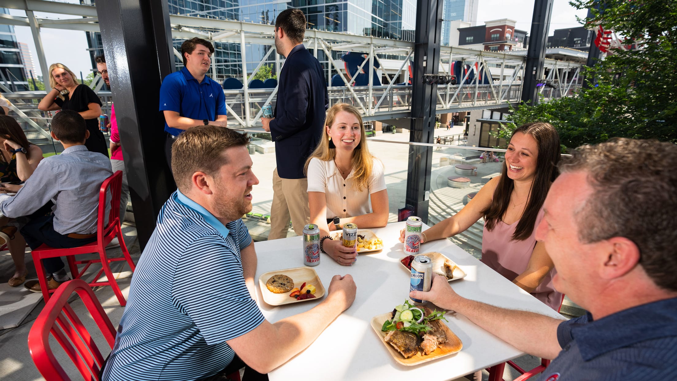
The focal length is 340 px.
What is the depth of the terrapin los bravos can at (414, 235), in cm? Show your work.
Opposite edges: (414, 216), (411, 255)
Actual size ≈ 19.9 cm
Size in pixels = √((414 − 411)² + (255 − 216)²) = 39 px
Distance from the camera = focal length × actual size / size in pixels = 340 × 19.9 / 39 = 173.5 cm
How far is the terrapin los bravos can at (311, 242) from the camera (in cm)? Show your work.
Opposite edges: (311, 223), (311, 266)
Actual size ≈ 20.3 cm
Size in pixels = 266 − 223 = 43 px
Distance from the camera = focal length × actual size / size in pixels = 340 × 20.3 / 43 = 160.5 cm
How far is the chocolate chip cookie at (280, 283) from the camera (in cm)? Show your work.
Opposite edges: (266, 284), (294, 284)
Actual size ≈ 11.9 cm
Size in pixels = 294 − 266 = 28 px
Distance from the camera = focal length × actual size / size in pixels = 340 × 11.9 / 28 = 144.5 cm
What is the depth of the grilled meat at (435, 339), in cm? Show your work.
Opposite edges: (421, 352), (445, 333)
Actual size ≈ 9.9 cm
Size in pixels = √((445 − 421)² + (352 − 333)²) = 31 px
Distance from the camera = focal length × actual size / size in pixels = 340 × 9.9 / 31 = 108.6 cm
